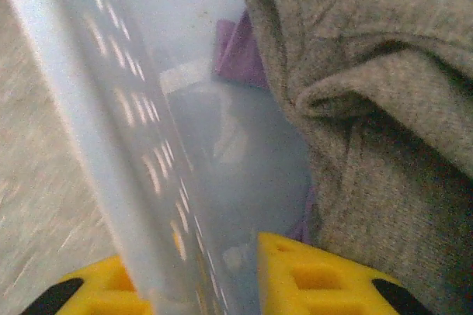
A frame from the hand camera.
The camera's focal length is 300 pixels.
[request] Which border of the image, left or right, is farther from the basket @ [116, 143]?
[reply] right
[request] Panning which way, left or right, would be sensible if you want the basket @ [116, 143] centred in the shot?
[reply] left
